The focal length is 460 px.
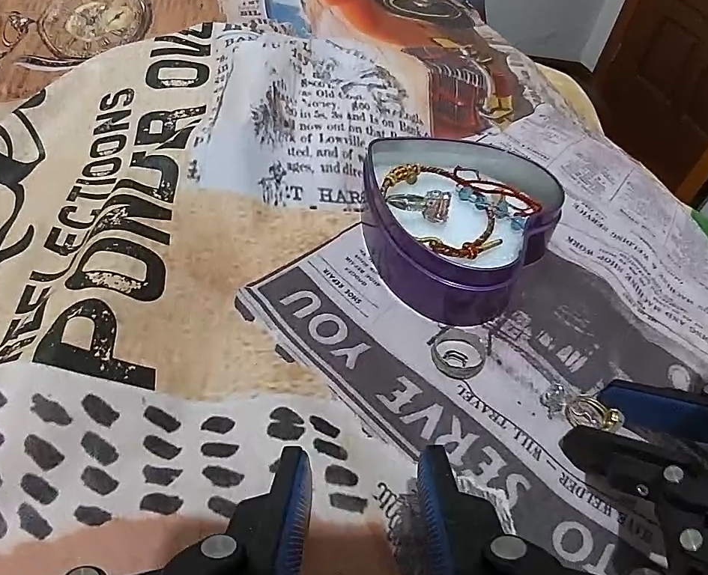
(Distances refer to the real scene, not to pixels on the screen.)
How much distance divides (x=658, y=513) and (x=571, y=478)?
4.2 cm

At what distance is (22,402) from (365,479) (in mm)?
105

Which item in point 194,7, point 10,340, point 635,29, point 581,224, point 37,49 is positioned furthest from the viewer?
point 635,29

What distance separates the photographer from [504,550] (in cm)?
7.0

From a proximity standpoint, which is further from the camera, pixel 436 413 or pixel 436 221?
pixel 436 221

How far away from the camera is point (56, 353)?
4.60 inches

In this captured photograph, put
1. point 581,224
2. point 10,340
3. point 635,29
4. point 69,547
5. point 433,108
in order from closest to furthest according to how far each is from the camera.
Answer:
point 69,547
point 10,340
point 581,224
point 433,108
point 635,29

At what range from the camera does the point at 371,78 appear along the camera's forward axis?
29.4 cm

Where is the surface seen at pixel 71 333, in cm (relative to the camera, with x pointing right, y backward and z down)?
(-8.8, -12.4, 1.2)

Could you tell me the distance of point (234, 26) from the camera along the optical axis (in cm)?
29.3

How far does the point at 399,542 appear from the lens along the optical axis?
0.364 ft

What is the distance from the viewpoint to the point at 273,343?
0.564 ft

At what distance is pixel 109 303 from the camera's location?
0.138 m

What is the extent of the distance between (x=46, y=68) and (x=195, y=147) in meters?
0.280

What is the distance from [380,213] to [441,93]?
6.82 inches

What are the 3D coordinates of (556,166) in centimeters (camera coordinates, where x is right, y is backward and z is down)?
(13.1, -27.5, -8.2)

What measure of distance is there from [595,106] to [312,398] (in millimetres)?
2234

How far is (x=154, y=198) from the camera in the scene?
19.1cm

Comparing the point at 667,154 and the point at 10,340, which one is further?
the point at 667,154

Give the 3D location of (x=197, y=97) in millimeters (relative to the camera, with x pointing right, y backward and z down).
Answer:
(-94, -251, -117)

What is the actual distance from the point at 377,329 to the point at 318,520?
0.090 m

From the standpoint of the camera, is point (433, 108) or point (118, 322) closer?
point (118, 322)

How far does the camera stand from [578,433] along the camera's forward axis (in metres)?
0.147
